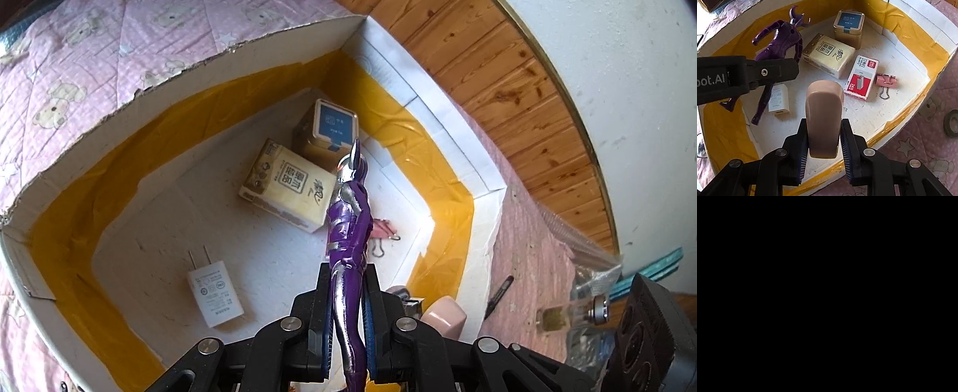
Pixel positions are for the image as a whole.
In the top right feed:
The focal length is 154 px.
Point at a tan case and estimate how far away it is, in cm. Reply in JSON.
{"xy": [823, 114], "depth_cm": 9.4}
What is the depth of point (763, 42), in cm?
24.4
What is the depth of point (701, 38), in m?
0.379
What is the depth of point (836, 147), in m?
0.104
